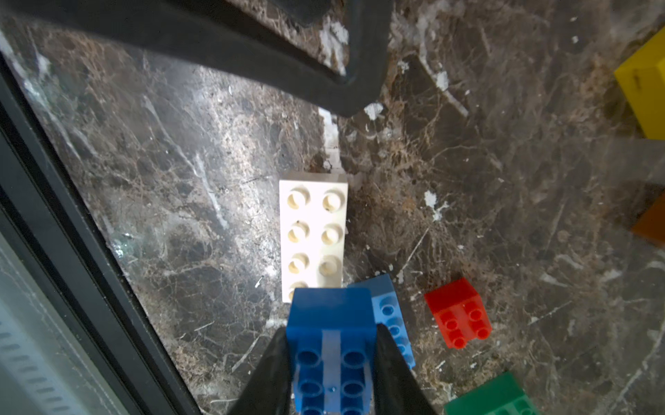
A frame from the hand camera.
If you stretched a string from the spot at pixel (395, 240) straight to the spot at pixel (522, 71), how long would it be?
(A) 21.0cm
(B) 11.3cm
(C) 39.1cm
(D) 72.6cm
B
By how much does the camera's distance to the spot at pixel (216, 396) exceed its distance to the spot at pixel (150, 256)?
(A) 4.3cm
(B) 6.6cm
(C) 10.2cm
A
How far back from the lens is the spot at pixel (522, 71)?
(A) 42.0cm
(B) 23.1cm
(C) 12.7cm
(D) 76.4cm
C
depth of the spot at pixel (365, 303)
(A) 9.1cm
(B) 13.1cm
A
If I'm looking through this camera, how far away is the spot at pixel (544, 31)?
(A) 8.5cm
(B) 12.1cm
B
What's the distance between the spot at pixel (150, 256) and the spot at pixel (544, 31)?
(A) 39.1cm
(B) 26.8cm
B
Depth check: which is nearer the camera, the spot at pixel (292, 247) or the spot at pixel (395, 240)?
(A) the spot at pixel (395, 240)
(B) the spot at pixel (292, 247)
B
